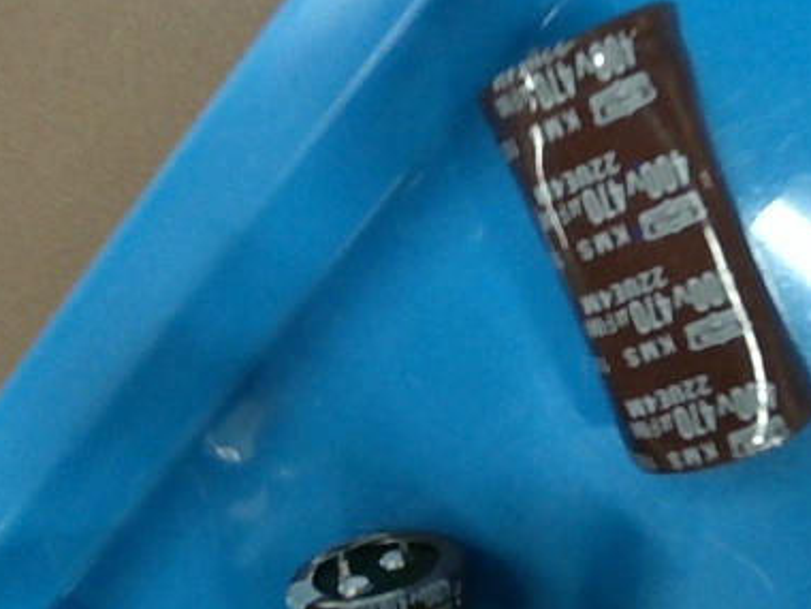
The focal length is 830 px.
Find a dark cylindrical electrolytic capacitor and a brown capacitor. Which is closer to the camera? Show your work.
Dark cylindrical electrolytic capacitor: pixel (376, 605), depth ≈ 12.7 cm
Brown capacitor: pixel (598, 127), depth ≈ 10.5 cm
Depths: 10.5 < 12.7
Closer: brown capacitor
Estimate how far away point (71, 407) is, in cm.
11.8
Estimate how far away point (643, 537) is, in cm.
14.7
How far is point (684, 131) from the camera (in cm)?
10.5
